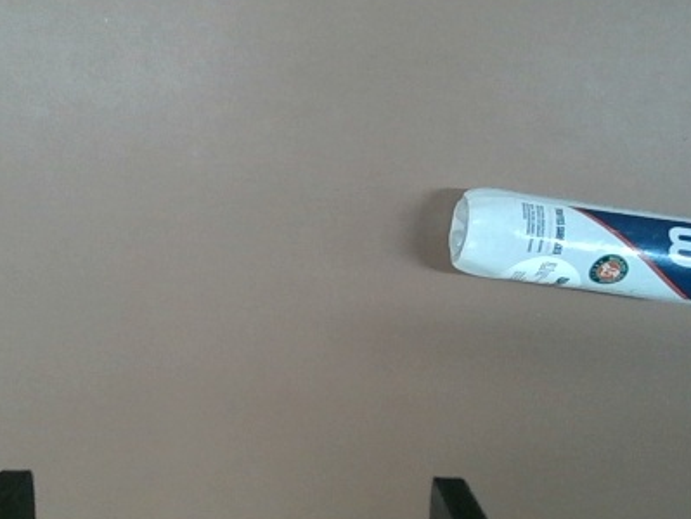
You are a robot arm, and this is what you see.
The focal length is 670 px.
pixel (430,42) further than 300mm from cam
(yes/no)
Yes
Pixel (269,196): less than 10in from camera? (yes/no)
No
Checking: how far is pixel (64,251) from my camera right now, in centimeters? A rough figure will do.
It's 60cm away.
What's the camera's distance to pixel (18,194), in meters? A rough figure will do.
0.59m.
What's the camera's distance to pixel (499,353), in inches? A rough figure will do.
That's 26in.
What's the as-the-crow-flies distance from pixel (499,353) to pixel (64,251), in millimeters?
About 419mm apart.
